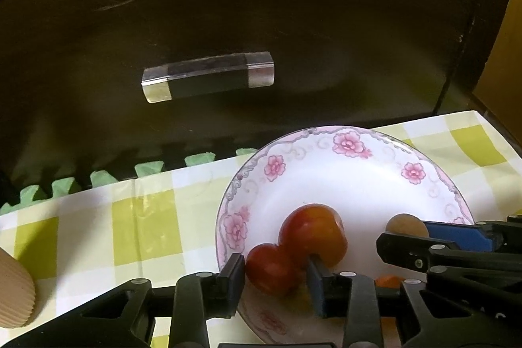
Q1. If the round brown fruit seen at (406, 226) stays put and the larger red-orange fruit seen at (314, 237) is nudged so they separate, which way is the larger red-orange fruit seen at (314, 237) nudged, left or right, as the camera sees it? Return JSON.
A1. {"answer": "left"}

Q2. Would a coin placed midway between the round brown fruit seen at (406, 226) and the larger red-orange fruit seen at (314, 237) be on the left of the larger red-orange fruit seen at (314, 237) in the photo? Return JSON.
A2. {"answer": "no"}

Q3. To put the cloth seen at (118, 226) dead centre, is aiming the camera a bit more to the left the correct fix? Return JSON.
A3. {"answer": "yes"}

